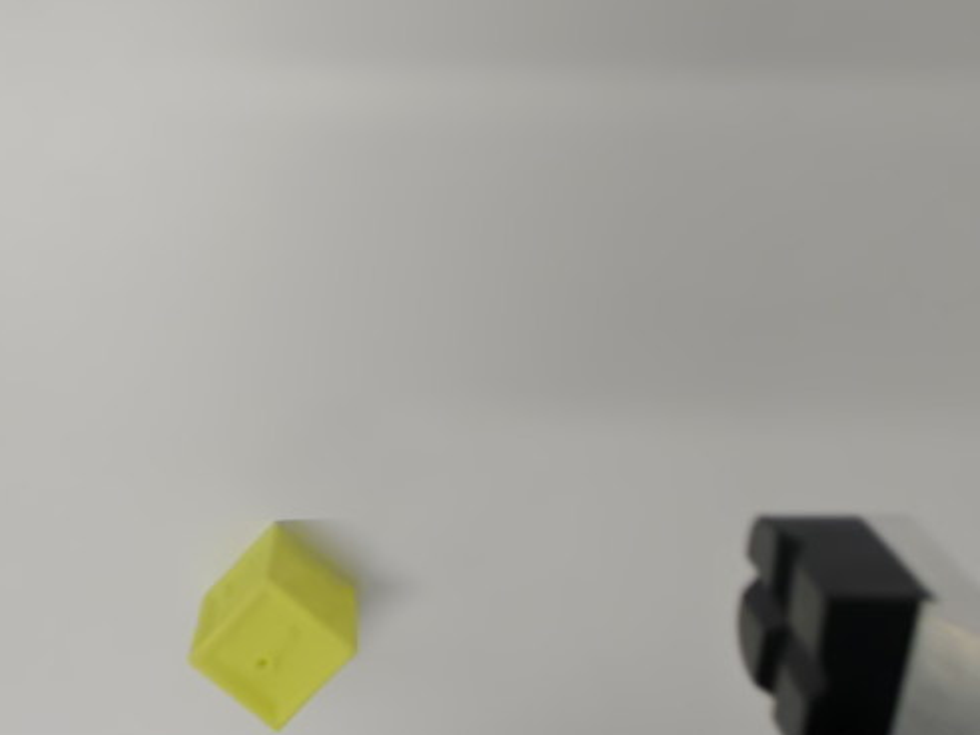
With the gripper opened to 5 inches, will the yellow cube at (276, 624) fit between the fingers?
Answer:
Yep
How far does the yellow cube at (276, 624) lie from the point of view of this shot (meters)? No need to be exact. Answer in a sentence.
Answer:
In this image, the depth of the yellow cube at (276, 624) is roughly 0.45 meters.
